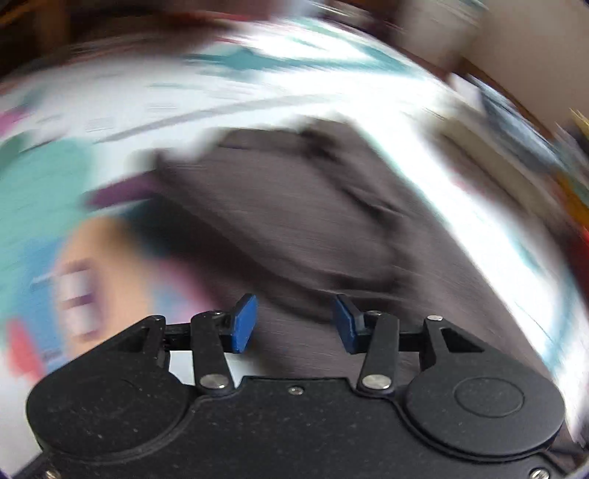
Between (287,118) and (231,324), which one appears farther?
(287,118)

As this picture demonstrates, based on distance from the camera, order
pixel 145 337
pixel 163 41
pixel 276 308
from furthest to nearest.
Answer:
pixel 163 41 > pixel 276 308 > pixel 145 337

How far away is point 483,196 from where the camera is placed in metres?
0.41

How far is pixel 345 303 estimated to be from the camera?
12.4cm

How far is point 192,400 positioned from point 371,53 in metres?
1.00

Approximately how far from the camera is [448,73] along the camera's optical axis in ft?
3.29

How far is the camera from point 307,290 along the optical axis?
0.22 metres

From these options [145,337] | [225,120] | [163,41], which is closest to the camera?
[145,337]

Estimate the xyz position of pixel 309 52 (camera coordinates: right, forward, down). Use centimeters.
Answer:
(3.3, 60.3, -49.0)

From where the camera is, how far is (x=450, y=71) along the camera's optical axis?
1.04 m

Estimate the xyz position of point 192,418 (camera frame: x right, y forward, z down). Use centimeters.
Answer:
(-2.3, 4.7, 3.9)

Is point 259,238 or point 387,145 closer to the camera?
point 259,238

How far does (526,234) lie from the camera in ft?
1.31

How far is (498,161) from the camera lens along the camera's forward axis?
0.42 metres

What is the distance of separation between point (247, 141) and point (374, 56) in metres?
0.74

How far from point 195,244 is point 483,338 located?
0.30 metres

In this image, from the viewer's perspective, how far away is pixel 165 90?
1.221ft

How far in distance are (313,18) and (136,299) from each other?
1.28 m

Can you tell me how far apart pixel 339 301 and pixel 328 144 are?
0.793 ft

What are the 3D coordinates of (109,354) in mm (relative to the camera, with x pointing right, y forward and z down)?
(-54, 60, 34)

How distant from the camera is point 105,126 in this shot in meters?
0.30

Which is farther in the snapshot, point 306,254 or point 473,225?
point 473,225

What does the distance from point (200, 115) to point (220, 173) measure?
14.2 cm
